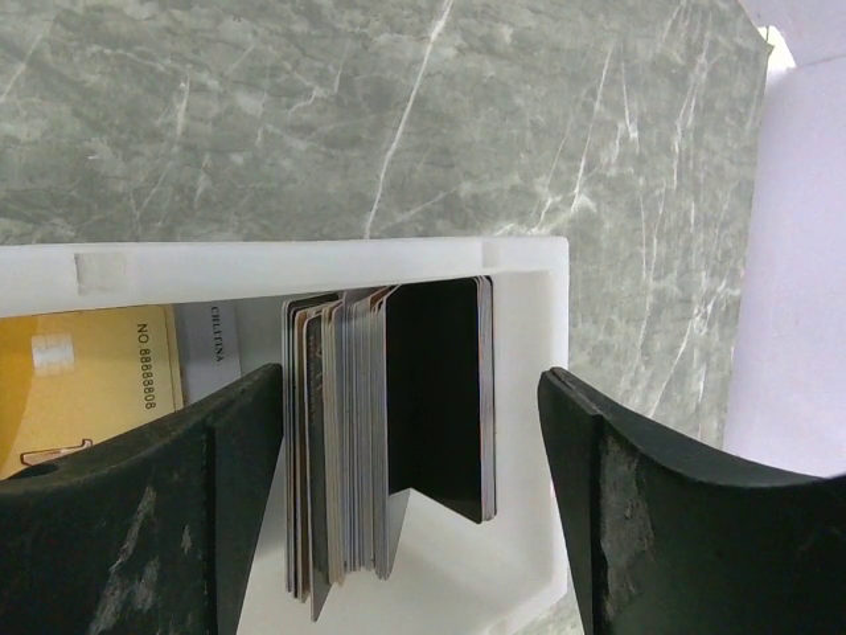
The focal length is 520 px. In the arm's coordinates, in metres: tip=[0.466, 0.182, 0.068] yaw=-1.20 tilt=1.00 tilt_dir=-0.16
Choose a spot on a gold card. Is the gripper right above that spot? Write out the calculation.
Gold card: at (86, 376)
Where the gripper would land: (406, 368)
Error right in the image ≈ -0.078 m
Error up in the image ≈ 0.000 m
Image right, in the arm's axes = (cos(yaw), sin(yaw)) = (cos(-1.20), sin(-1.20)) = (0.362, -0.932)
Image up, in the arm's axes = (-sin(yaw), cos(yaw)) = (0.932, 0.362)
Move = error right × image right + error up × image up = -0.078 × (0.362, -0.932) + 0.000 × (0.932, 0.362) = (-0.028, 0.073) m
New position = tip + move = (0.466, 0.182) + (-0.028, 0.073) = (0.438, 0.255) m
Distance to move = √((-0.028)² + 0.073²) = 0.078 m
Lined up (within 0.02 m)? 0.078 ≥ 0.02, so no
